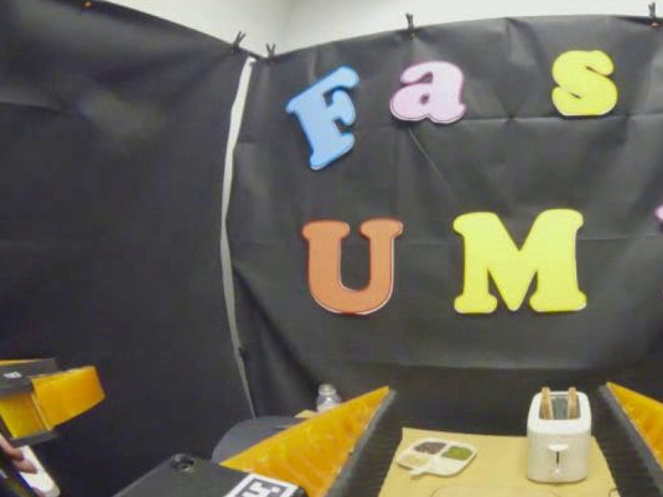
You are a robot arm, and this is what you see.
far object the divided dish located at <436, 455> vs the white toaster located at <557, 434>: The divided dish
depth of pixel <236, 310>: 130cm
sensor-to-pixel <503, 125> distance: 100cm
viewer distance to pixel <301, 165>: 128cm
